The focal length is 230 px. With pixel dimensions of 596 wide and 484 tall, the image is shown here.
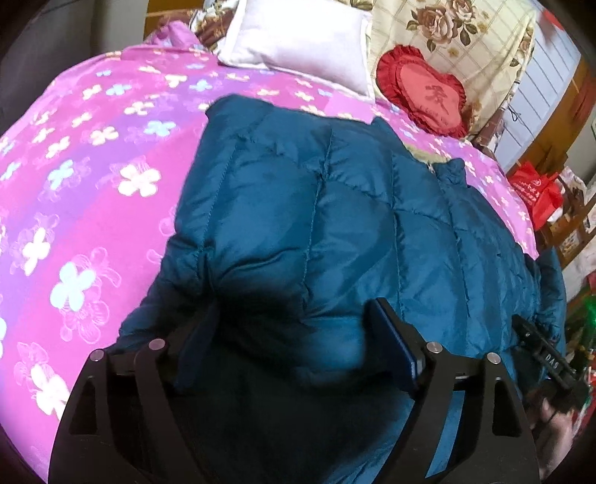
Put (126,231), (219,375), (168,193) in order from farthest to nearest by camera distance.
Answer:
(168,193)
(126,231)
(219,375)

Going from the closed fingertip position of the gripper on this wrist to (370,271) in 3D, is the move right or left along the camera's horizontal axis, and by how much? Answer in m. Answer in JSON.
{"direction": "right", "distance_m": 0.043}

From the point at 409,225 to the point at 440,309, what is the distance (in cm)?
6.4

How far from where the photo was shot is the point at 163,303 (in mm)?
97

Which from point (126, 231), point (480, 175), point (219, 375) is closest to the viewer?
point (219, 375)

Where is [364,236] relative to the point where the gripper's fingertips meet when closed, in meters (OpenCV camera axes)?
(0.041, -0.039, 0.003)

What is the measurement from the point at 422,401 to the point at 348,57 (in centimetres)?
67.7

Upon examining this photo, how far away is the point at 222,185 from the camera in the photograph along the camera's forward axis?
115mm

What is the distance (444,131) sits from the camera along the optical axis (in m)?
0.65

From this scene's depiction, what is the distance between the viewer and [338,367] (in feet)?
0.33

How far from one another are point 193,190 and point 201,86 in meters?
0.29

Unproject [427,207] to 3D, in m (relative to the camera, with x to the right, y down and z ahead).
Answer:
(0.111, -0.031, 0.168)

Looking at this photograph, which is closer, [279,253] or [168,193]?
[279,253]

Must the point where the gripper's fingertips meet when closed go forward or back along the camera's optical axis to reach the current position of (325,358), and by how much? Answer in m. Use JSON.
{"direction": "back", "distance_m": 0.030}

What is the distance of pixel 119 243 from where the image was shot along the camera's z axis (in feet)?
0.41

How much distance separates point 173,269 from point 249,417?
7.9 cm

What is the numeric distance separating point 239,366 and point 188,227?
7.2 centimetres

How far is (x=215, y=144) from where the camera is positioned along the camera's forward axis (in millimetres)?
129

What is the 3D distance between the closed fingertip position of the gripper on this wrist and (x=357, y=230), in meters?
0.06

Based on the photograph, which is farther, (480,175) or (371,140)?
(480,175)

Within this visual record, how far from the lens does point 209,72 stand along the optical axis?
33.1 centimetres

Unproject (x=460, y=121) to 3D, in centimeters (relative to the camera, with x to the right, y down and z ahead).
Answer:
(68.6, -50.5, 66.4)

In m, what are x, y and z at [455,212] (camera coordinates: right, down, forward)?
(0.154, -0.031, 0.180)

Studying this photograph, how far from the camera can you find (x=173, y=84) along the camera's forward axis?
0.27 m

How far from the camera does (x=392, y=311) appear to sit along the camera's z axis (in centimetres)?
9.7

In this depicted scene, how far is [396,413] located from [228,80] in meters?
0.48
